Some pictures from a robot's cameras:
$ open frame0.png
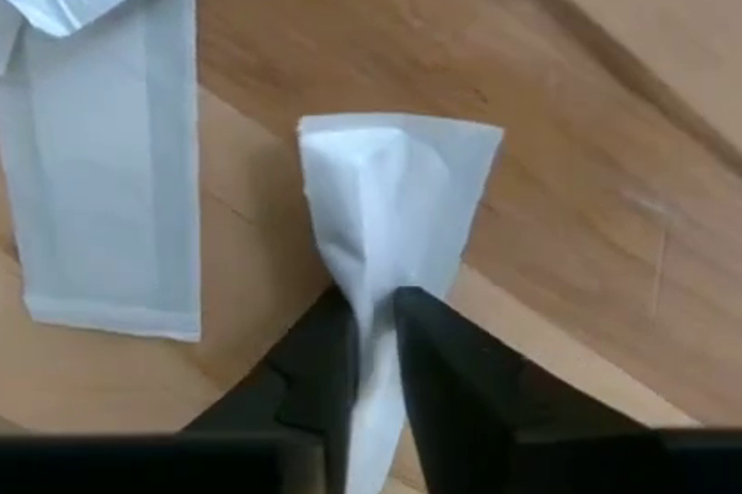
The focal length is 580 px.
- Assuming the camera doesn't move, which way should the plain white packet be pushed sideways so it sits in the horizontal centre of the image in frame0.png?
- right
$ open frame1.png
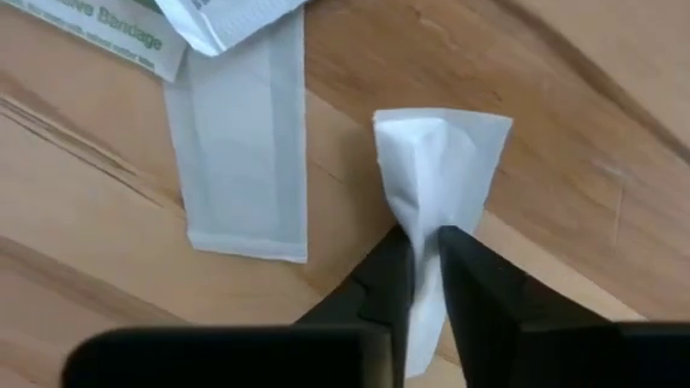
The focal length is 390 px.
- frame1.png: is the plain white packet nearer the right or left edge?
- left
